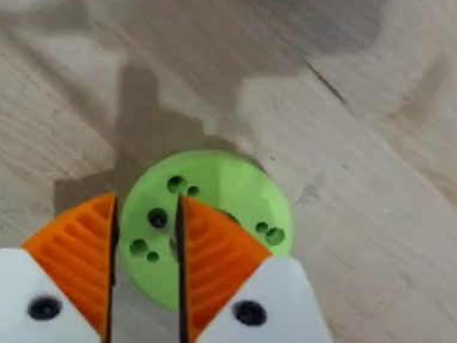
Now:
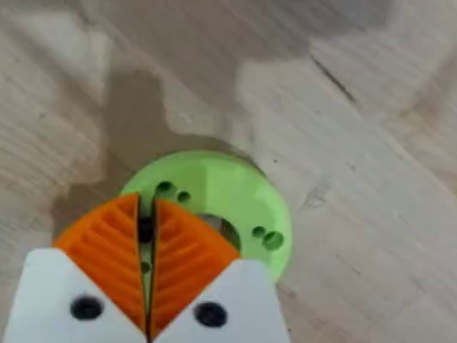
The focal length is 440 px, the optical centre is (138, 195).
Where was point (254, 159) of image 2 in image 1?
[256, 157]
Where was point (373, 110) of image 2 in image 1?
[363, 112]
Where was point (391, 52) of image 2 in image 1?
[379, 58]
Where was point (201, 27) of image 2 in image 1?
[204, 32]
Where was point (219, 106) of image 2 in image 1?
[220, 106]
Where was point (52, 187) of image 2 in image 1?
[63, 178]
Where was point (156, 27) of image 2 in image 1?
[163, 32]
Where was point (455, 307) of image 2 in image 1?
[445, 304]
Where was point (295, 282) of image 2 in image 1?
hidden
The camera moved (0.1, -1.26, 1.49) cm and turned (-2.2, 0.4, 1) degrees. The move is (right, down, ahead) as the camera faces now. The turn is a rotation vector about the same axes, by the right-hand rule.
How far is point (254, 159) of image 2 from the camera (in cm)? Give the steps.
In image 1: (256, 157)
Lens distortion: small
Without the rotation = (256, 157) rotated by (2.2, -0.4, -1) degrees = (252, 138)
Shift in y = 138 - 159 = -21 px
Pixels from centre = 138 - 195 = -57 px
Depth = (focal length · move down - pixels from centre · move ahead) / shift = (440 · (-1.26) - (-57) · 1.49) / (-21) = (-554.4 - (-84.93)) / (-21) = -469.47 / (-21) = 22.4 cm
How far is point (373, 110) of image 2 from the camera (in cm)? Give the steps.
In image 1: (363, 112)
Lens distortion: small
Without the rotation = (363, 112) rotated by (2.2, -0.4, -1) degrees = (359, 91)
Shift in y = 91 - 110 = -19 px
Pixels from centre = 91 - 195 = -104 px
Depth = (focal length · move down - pixels from centre · move ahead) / shift = (440 · (-1.26) - (-104) · 1.49) / (-19) = (-554.4 - (-154.96)) / (-19) = -399.44 / (-19) = 21.0 cm
